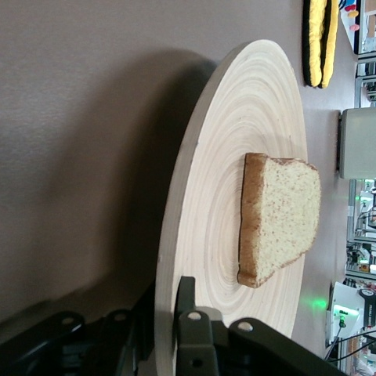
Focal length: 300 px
What is the distance between the camera and the toast at pixel <281, 215>? Answer in inches. Use a full sentence.
Answer: Along the camera's viewing axis, the toast at pixel <281, 215> is 11.3 inches out.
How far away does the plate at pixel <250, 109> sit from the point where this was shot? Answer in inches. Use a full sentence.
Answer: The plate at pixel <250, 109> is at a depth of 9.4 inches.
Pick the farther one: the spot at pixel <316, 260> or the spot at pixel <56, 280>. Use a full sentence.
Answer: From the camera's viewpoint, the farther of the spot at pixel <316, 260> and the spot at pixel <56, 280> is the spot at pixel <316, 260>.
is the spot at pixel <182, 19> more distant from the lens than the spot at pixel <284, 20>
Answer: No.
The spot at pixel <214, 316> is how far from the camera? Answer in inches. Use a full sentence.
Answer: The distance from the camera to the spot at pixel <214, 316> is 5.1 inches.
